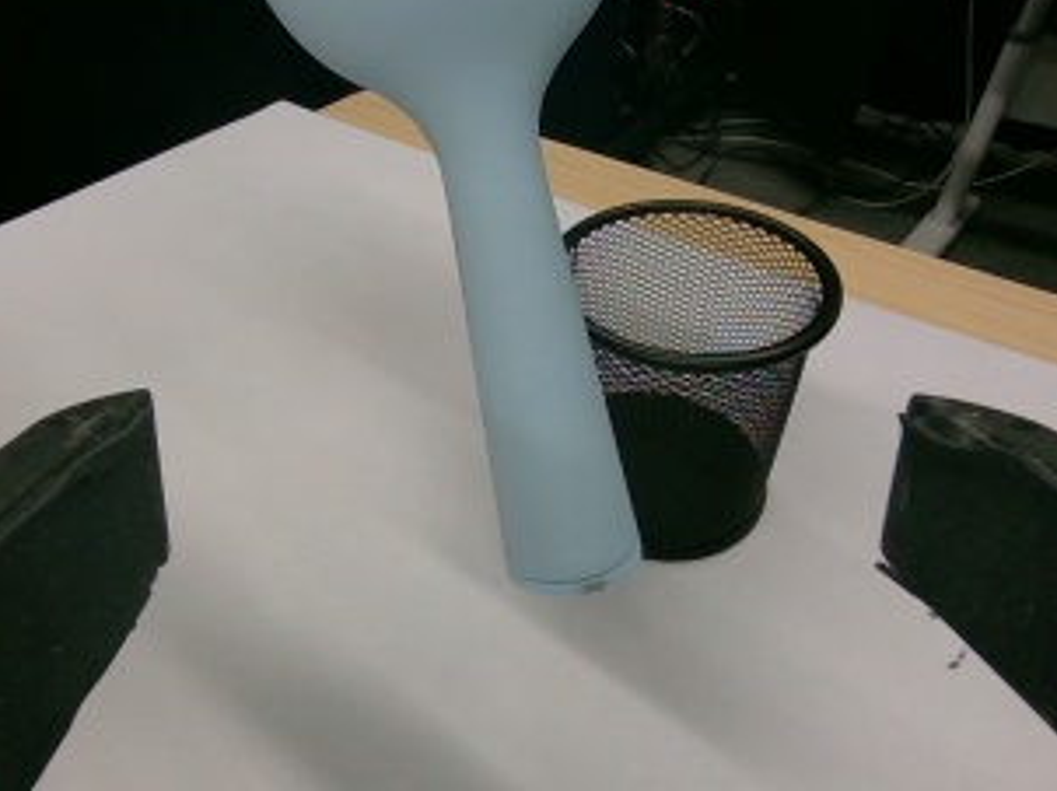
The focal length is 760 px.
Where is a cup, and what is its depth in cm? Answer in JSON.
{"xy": [701, 372], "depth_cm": 21.1}
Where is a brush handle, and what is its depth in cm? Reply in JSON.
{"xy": [526, 351], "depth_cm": 15.7}
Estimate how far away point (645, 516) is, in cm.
26.3
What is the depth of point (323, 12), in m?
0.14
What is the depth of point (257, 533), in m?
0.29
